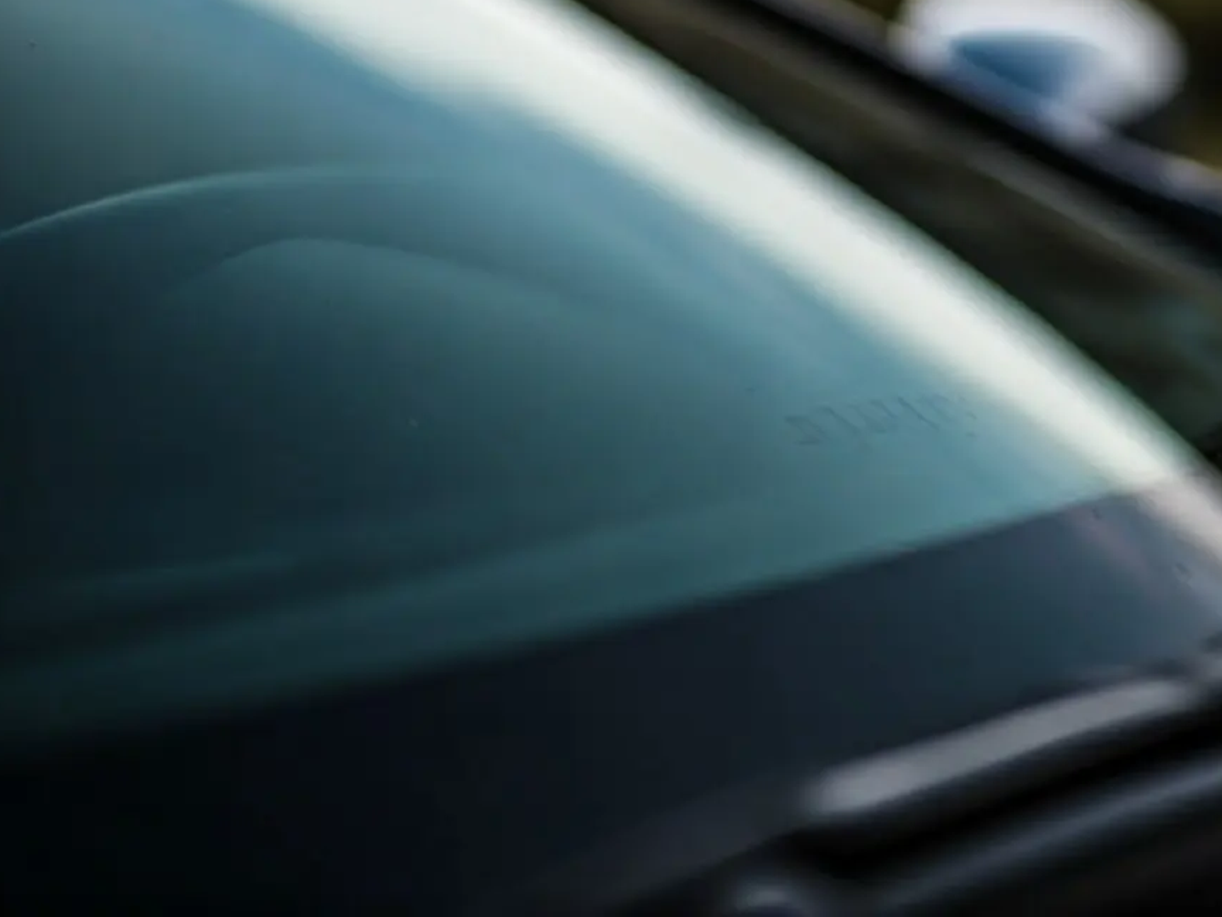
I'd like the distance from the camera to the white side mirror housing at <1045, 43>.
2922 millimetres.
